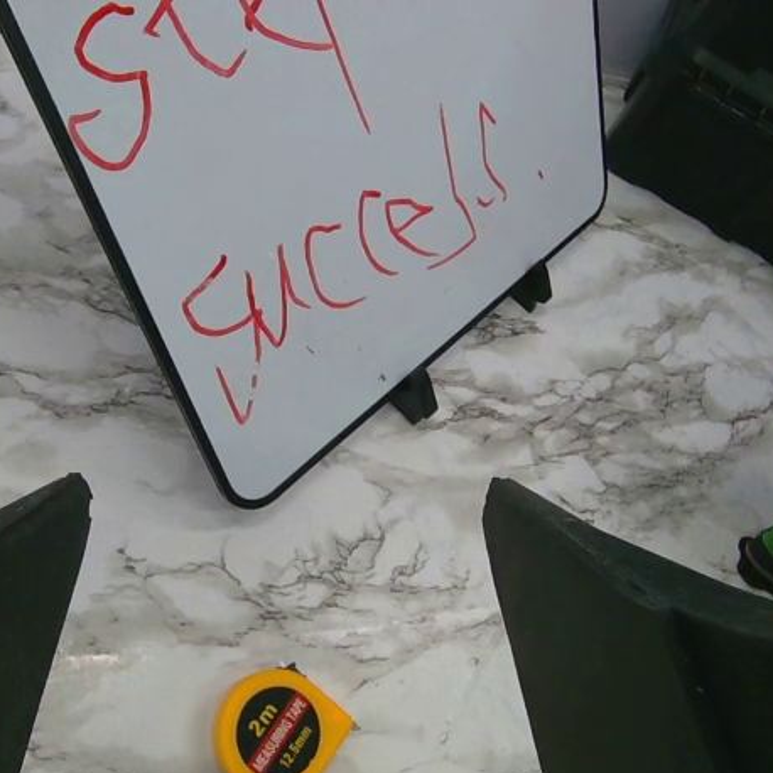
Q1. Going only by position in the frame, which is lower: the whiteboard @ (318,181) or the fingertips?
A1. the fingertips

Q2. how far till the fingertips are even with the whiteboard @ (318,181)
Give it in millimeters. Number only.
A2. 220

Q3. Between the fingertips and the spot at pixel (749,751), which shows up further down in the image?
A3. the spot at pixel (749,751)

